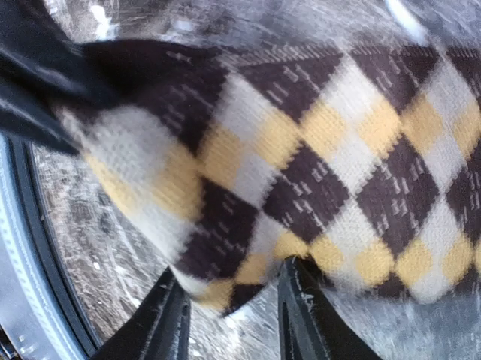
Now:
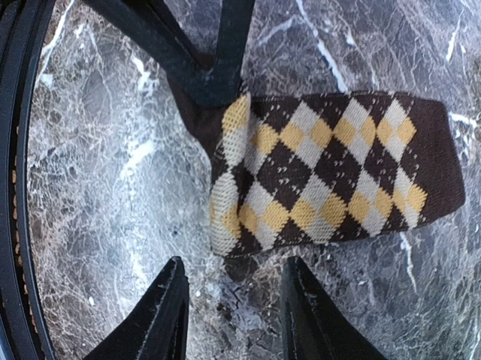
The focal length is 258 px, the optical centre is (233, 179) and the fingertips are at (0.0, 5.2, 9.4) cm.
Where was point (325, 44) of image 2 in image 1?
out of view
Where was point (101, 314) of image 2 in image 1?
[105, 278]
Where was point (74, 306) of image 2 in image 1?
[86, 269]
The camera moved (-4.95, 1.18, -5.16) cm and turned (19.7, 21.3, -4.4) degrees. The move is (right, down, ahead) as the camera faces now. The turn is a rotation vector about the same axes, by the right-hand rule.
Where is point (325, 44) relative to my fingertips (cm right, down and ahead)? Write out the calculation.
Match in image 1: out of view, so can't triangulate
Depth by eye ≈ 16.8 cm
Right of the camera ≈ 7.0 cm
Down from the camera ≈ -10.3 cm
Offset = (right, down, depth) - fingertips = (7.0, -10.3, 16.8) - (0.0, 5.2, 9.4) = (7.0, -15.5, 7.4) cm
Is that point where the fingertips would close? no
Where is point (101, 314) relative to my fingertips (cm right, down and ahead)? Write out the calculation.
Match in image 1: (105, 278)
Lens distortion: significant, but it mostly cancels in the depth
With the camera's turn undone = (105, 278) rotated by (-19.7, -21.3, 4.4) degrees = (-143, 453)
Parallax in x = -143 - 101 = -244 px
Pixels from centre = -143 - 233 = -376 px
Depth = (focal length × move right - pixels from centre × move ahead) / parallax = (258 × (-4.95) - (-376) × (-5.16)) / (-244) = (-1277.1 - 1940.16) / (-244) = -3217.26 / (-244) = 13.2 cm
Right of the camera ≈ -8.4 cm
Down from the camera ≈ 8.5 cm
Offset = (right, down, depth) - fingertips = (-8.4, 8.5, 13.2) - (0.0, 5.2, 9.4) = (-8.4, 3.3, 3.8) cm
Is that point where the fingertips would close? no
